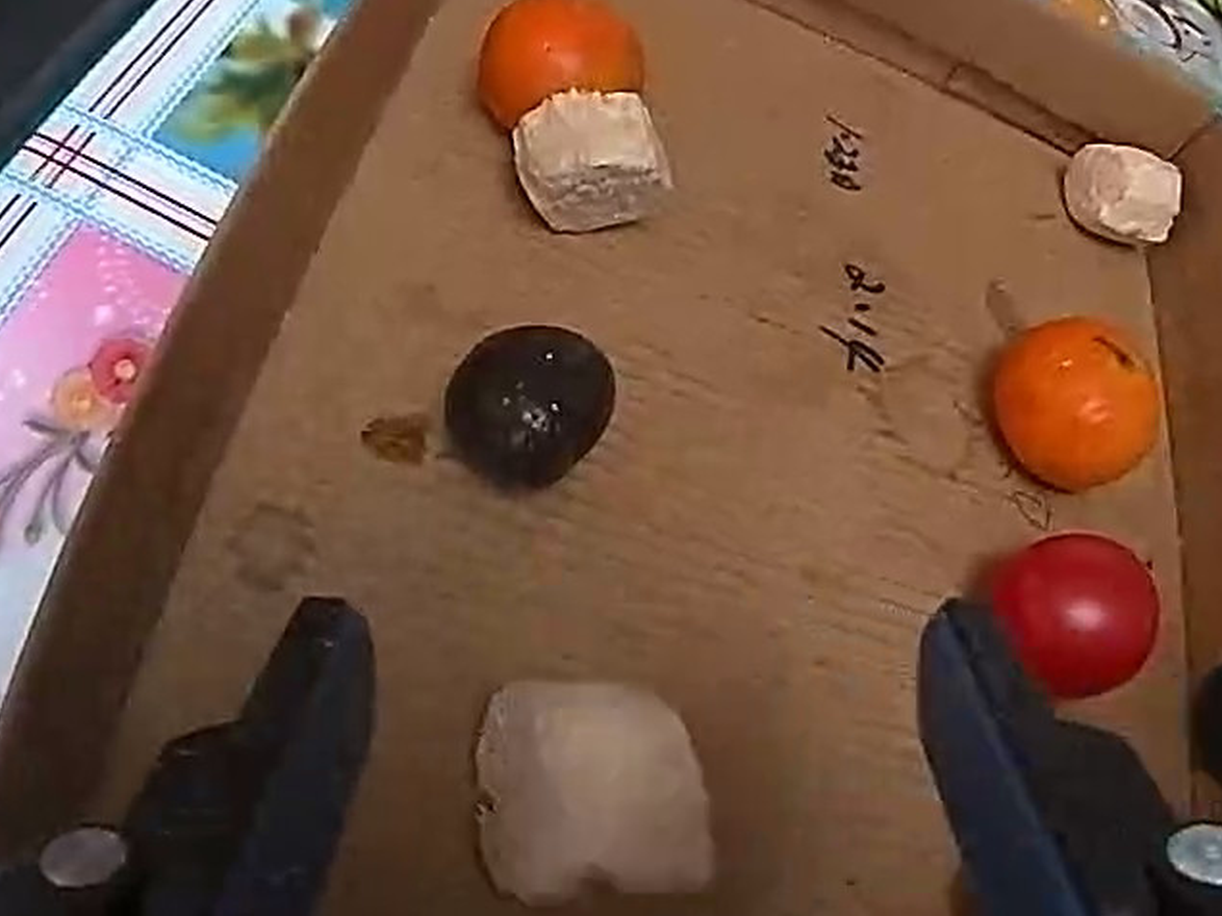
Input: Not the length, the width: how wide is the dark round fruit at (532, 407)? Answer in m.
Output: 0.028
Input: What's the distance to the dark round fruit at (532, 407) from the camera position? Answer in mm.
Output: 179
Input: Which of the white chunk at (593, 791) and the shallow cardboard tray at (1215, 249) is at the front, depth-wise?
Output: white chunk
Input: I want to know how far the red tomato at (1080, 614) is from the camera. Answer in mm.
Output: 188
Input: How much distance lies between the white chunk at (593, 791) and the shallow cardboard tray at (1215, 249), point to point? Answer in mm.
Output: 214
